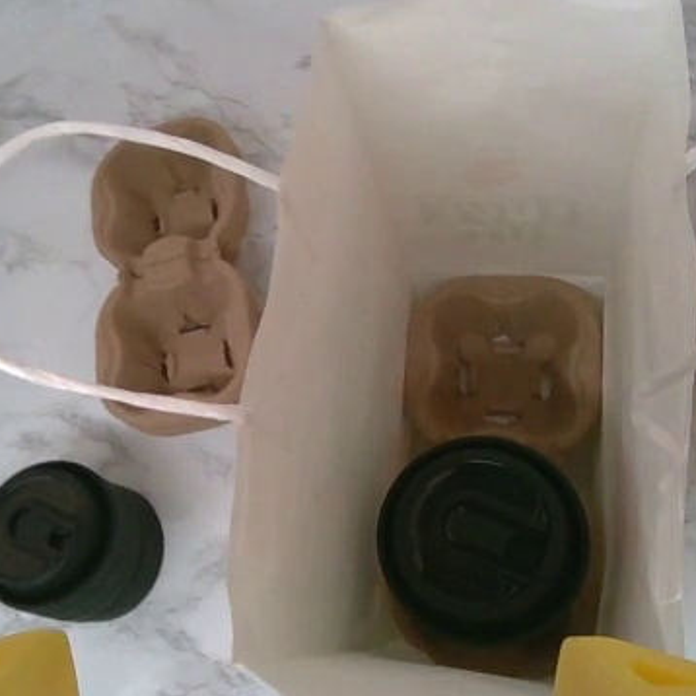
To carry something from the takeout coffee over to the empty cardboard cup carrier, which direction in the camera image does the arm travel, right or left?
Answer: left
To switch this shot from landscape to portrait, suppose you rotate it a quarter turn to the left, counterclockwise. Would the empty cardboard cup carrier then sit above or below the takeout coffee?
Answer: below
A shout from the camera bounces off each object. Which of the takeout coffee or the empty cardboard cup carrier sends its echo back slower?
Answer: the empty cardboard cup carrier
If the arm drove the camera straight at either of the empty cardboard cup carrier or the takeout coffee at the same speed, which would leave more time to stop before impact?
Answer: the empty cardboard cup carrier
